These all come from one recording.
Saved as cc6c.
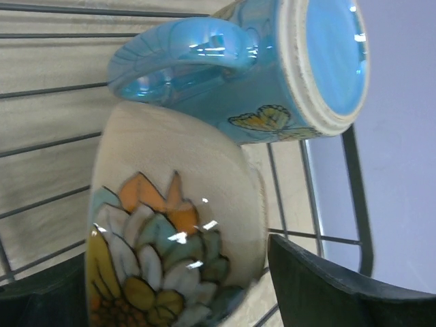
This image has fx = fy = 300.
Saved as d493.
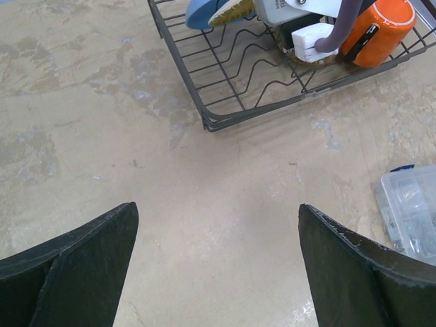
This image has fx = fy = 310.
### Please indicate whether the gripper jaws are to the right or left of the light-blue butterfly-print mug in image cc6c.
left

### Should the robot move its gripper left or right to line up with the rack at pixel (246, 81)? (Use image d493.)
right

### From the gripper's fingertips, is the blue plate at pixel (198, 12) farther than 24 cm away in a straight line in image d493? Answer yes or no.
yes

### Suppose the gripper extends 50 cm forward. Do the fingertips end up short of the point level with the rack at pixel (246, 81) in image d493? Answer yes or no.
no

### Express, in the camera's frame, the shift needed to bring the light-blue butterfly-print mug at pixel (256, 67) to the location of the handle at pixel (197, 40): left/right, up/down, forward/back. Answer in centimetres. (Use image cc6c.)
2.7 to the left, 0.6 up and 1.5 back

